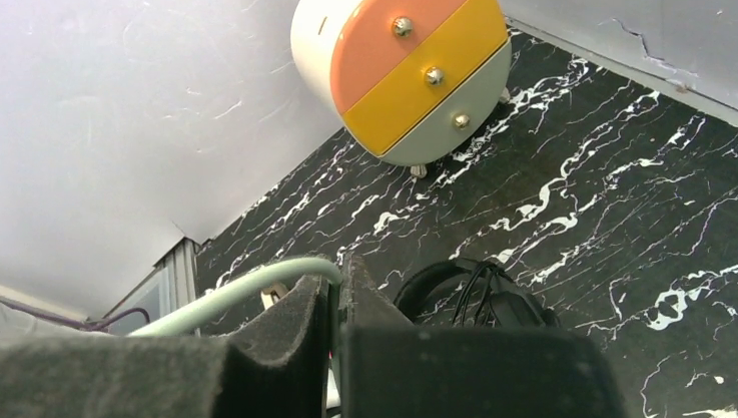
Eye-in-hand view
The distance from the camera to the spot at pixel [374, 353] is 0.033 meters.
The distance between the lens and the spot at pixel [384, 260] is 0.584 meters.
Measured point to point, the spot at pixel [476, 85] and the spot at pixel [681, 363] are 0.363 meters apart.
